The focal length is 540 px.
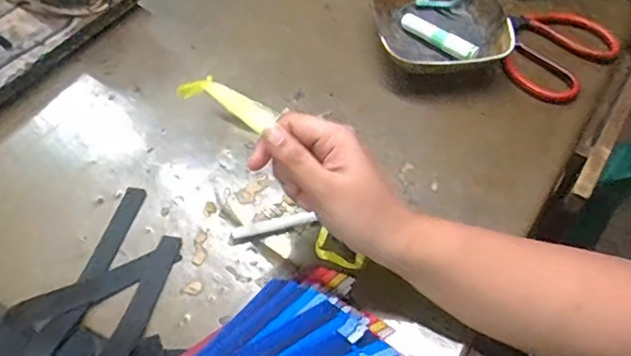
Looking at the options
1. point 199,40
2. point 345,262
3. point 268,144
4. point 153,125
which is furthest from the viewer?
point 199,40

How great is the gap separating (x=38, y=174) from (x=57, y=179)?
0.060ft

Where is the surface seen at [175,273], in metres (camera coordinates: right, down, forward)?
(-0.107, 0.071, 0.421)

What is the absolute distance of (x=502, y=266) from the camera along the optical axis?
35.7cm

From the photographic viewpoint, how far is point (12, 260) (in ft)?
1.39

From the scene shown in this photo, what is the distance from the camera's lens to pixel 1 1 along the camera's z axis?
0.55 meters

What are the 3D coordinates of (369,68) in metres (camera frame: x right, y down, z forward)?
(0.055, -0.111, 0.541)

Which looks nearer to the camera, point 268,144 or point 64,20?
point 268,144

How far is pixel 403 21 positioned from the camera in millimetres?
546

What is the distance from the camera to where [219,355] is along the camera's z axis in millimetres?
353

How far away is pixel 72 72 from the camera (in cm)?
52.4

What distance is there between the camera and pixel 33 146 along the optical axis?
1.581ft

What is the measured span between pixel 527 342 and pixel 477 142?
0.18 meters

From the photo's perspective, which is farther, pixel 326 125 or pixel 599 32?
pixel 599 32

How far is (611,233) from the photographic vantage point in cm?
132.1

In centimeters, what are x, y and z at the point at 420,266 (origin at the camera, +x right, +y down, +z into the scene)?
(6.9, 5.7, 35.8)

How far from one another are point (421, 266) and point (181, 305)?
0.585ft

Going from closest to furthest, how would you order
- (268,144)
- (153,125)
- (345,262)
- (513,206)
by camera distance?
1. (268,144)
2. (345,262)
3. (513,206)
4. (153,125)

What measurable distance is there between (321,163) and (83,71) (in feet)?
1.00

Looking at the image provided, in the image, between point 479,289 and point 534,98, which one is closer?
point 479,289

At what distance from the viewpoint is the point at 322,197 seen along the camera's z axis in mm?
344

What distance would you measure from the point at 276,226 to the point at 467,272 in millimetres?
154

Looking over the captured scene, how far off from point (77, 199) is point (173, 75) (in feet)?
0.50
